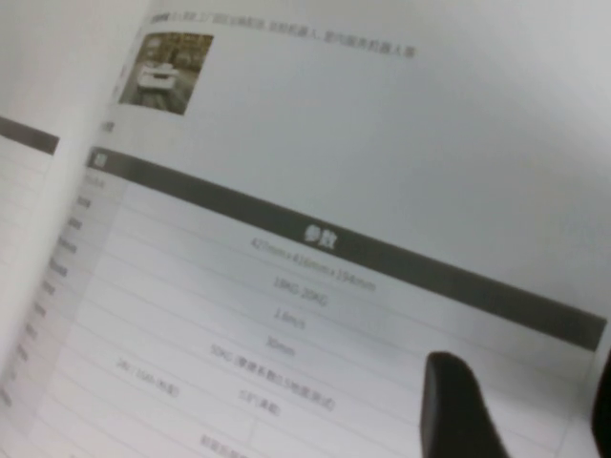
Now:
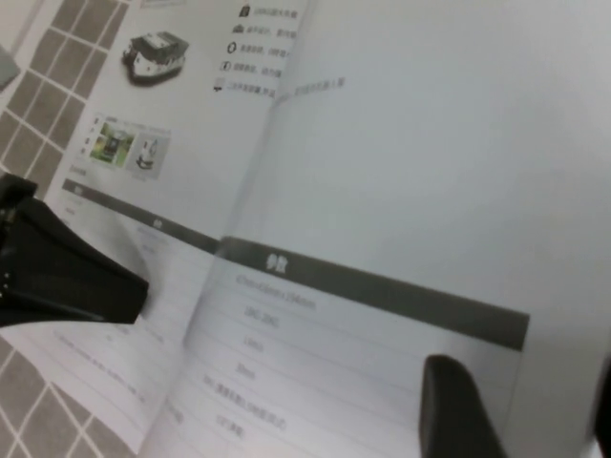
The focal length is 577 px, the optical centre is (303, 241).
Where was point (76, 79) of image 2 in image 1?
out of view
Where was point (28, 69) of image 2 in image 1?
out of view
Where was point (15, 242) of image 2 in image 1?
out of view
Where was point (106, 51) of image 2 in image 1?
out of view
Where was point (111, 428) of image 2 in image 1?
out of view
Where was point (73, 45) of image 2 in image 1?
out of view
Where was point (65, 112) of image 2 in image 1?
out of view
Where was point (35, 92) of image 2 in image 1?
out of view
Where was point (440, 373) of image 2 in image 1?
on the gripper
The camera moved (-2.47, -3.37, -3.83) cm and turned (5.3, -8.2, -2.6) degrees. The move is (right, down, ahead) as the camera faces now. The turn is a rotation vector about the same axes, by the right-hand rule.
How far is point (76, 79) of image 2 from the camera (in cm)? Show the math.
In image 1: out of view, so can't triangulate
Depth by eye ≈ 41.5 cm
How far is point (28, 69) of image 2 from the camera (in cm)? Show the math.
In image 1: out of view, so can't triangulate
Depth by eye ≈ 46.2 cm
